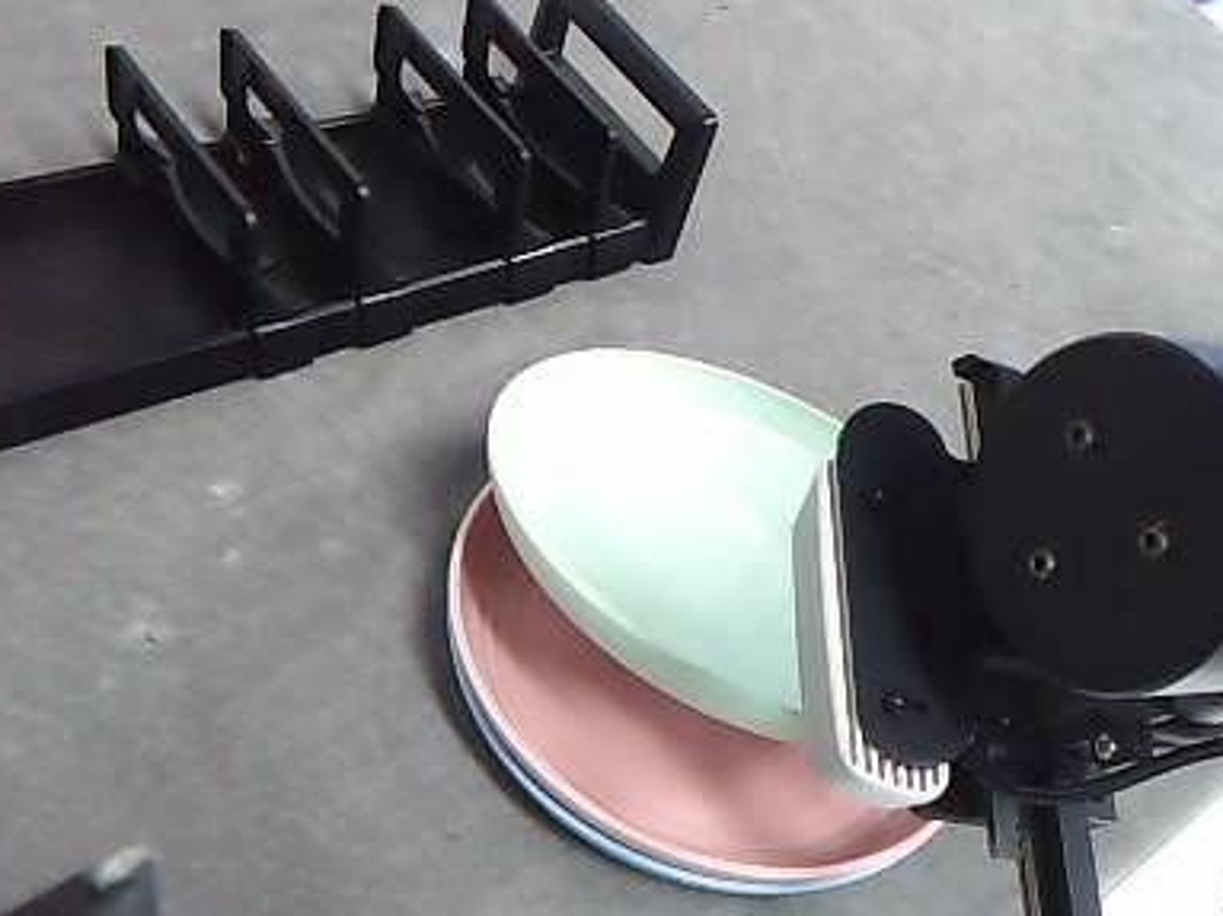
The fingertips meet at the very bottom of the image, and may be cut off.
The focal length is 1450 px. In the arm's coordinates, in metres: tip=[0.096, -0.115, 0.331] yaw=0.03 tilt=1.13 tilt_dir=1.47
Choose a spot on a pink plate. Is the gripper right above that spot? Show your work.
Pink plate: pixel (700, 793)
Spot straight below the gripper: below the picture
Gap right in the picture ≈ 0.078 m
Gap up in the picture ≈ 0.215 m
Picture right, in the arm's axes = (cos(yaw), sin(yaw)) = (cos(0.03), sin(0.03)) = (1.000, 0.030)
Picture up, in the arm's axes = (-sin(yaw), cos(yaw)) = (-0.030, 1.000)
Move = gap right * picture right + gap up * picture up = 0.078 * (1.000, 0.030) + 0.215 * (-0.030, 1.000) = (0.072, 0.217) m
New position = tip + move = (0.096, -0.115) + (0.072, 0.217) = (0.168, 0.102) m
Distance to move = sqrt(0.072^2 + 0.217^2) = 0.229 m
Lined up (within 0.02 m)? 0.229 >= 0.02, so no
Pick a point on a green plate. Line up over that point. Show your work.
Green plate: pixel (653, 473)
Spot straight below the gripper: below the picture
Gap right in the picture ≈ 0.046 m
Gap up in the picture ≈ 0.305 m
Picture right, in the arm's axes = (cos(yaw), sin(yaw)) = (cos(0.03), sin(0.03)) = (1.000, 0.030)
Picture up, in the arm's axes = (-sin(yaw), cos(yaw)) = (-0.030, 1.000)
Move = gap right * picture right + gap up * picture up = 0.046 * (1.000, 0.030) + 0.305 * (-0.030, 1.000) = (0.037, 0.306) m
New position = tip + move = (0.096, -0.115) + (0.037, 0.306) = (0.133, 0.191) m
Distance to move = sqrt(0.037^2 + 0.306^2) = 0.308 m
Lined up already (within 0.02 m)? 0.308 >= 0.02, so no
